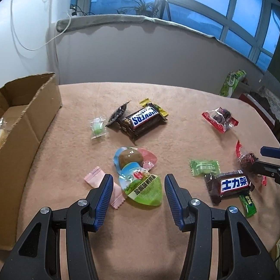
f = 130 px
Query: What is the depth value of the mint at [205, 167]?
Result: 16.2 cm
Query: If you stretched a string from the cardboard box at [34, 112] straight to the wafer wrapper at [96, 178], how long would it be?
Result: 11.3 cm
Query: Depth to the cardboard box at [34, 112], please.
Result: 12.1 cm
